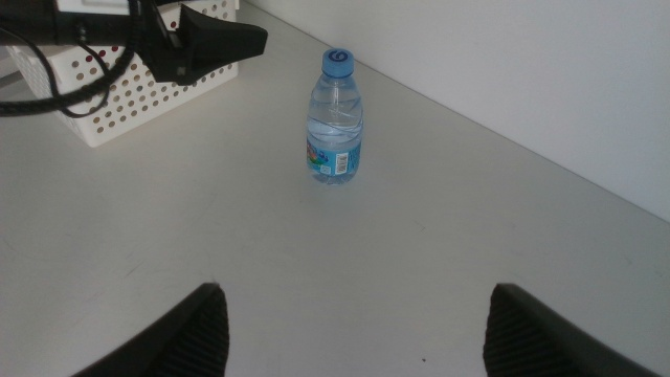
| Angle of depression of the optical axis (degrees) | 47 |
